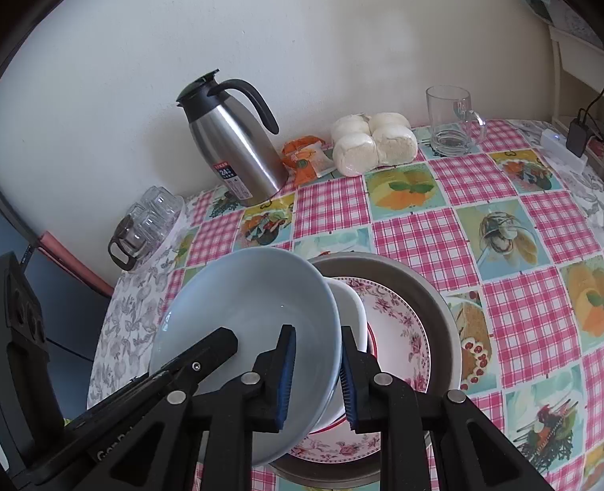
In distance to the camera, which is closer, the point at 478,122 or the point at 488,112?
the point at 478,122

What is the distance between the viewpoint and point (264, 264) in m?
0.143

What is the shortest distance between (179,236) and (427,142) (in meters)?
0.597

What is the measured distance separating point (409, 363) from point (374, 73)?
0.522 m

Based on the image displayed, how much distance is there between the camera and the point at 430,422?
5.4cm

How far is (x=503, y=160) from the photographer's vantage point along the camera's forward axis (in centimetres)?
30.5

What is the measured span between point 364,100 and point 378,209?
0.952ft

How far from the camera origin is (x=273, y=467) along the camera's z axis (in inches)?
5.58

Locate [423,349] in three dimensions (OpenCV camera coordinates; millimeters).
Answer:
(101, 85, 171)

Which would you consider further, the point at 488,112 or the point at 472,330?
the point at 488,112

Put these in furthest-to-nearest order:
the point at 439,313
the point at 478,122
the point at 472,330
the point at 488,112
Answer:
the point at 488,112
the point at 478,122
the point at 472,330
the point at 439,313

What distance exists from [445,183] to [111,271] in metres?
1.581

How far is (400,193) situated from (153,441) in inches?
15.20

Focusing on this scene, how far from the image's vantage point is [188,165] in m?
0.613

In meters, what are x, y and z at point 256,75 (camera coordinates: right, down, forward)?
(-0.101, -0.367, 0.425)

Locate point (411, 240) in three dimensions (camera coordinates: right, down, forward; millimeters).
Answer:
(142, -9, 298)

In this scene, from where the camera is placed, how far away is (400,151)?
366 millimetres

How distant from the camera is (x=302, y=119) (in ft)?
1.670

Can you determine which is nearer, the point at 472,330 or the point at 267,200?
the point at 472,330

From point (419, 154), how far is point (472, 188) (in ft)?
0.428

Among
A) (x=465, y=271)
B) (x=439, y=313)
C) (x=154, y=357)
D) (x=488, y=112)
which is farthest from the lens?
(x=488, y=112)

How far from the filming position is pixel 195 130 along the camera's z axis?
377 mm

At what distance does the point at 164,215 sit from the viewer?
58.3 cm
